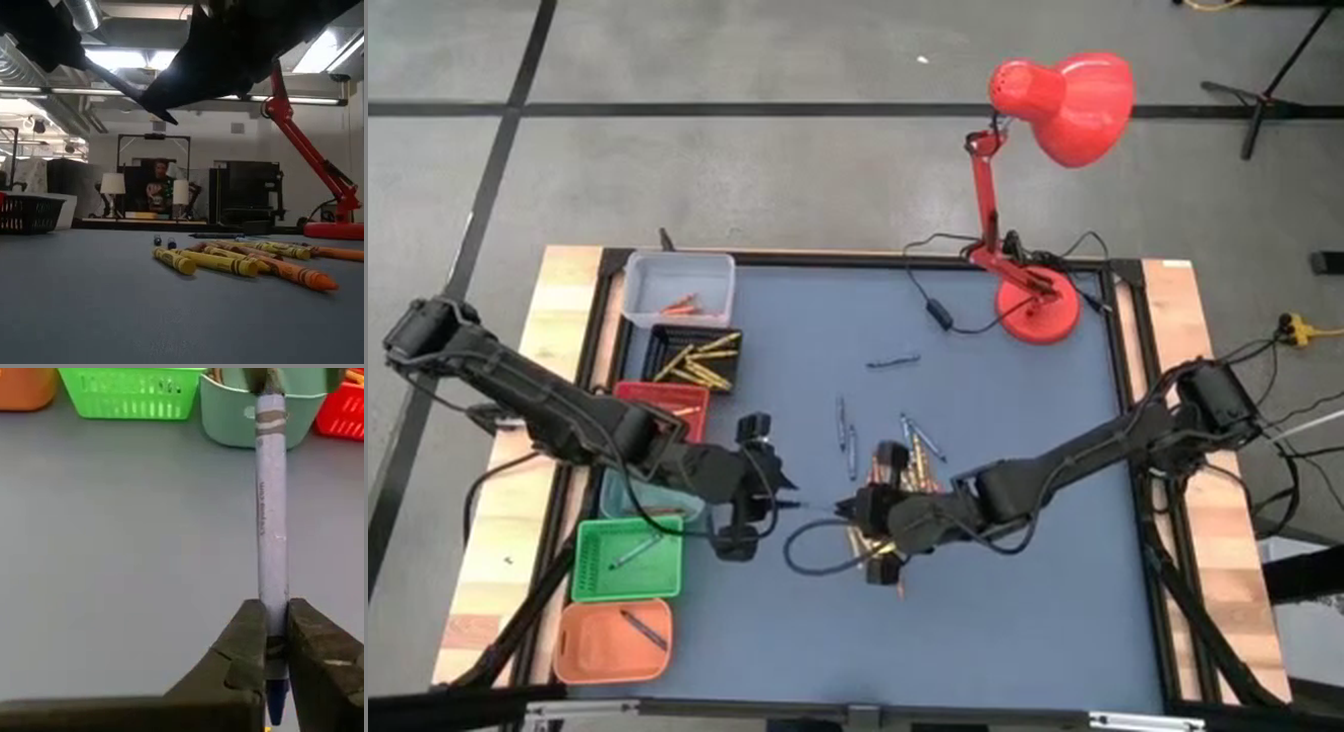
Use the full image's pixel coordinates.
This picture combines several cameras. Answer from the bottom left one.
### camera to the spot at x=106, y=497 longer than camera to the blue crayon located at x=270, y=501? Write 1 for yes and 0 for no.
1

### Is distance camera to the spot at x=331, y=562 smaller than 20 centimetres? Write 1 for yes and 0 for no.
0

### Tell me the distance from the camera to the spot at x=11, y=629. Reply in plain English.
Maybe 22.8 centimetres.

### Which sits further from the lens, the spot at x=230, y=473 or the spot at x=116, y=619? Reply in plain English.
I think the spot at x=230, y=473.

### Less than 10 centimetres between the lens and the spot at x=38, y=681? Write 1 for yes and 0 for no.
0

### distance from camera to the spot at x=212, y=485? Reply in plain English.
The depth is 29.9 centimetres.

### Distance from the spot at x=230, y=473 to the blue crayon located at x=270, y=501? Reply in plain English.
Close to 21.0 centimetres.

